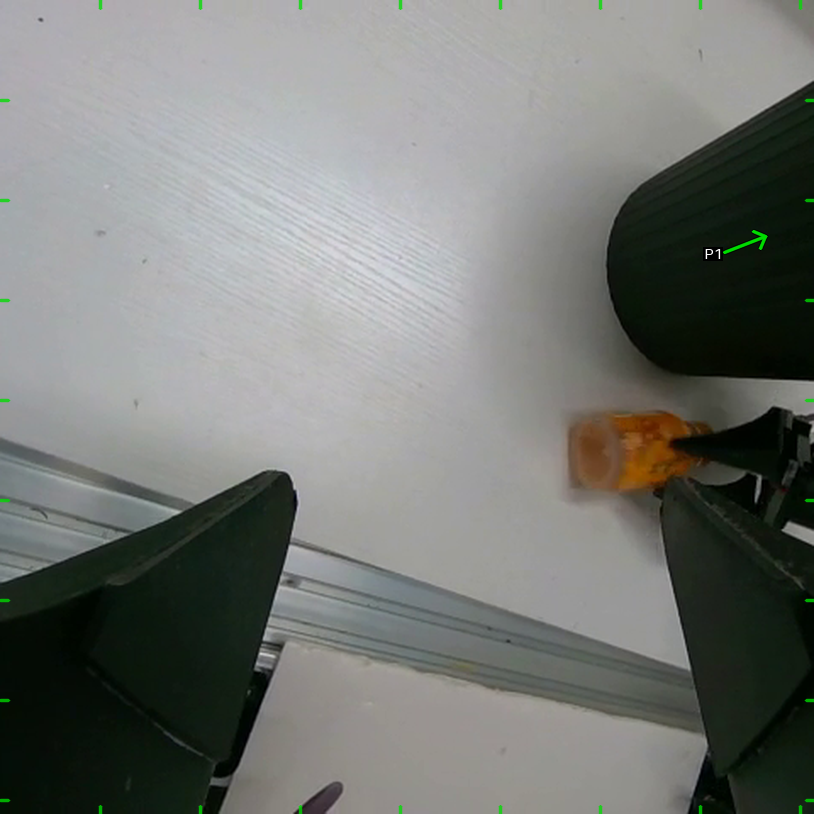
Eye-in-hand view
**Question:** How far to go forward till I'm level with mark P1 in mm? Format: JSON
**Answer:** {"result_mm": 256}

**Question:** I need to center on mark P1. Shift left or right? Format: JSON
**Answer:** {"result": "right"}

